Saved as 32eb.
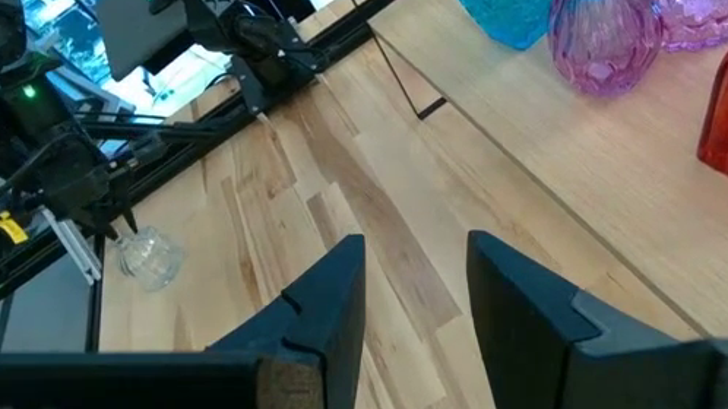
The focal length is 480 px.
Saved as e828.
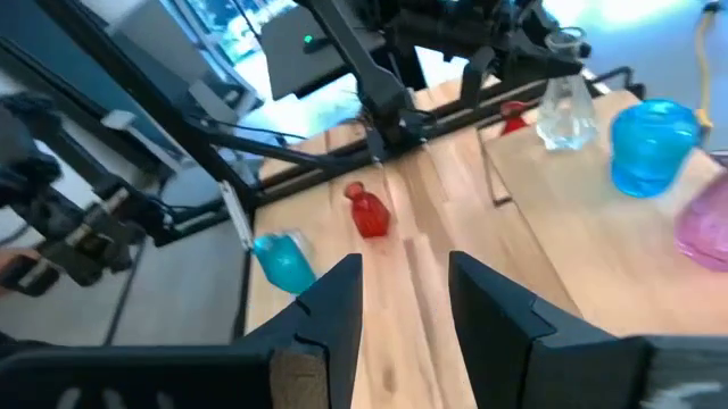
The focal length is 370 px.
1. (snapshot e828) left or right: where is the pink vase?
right
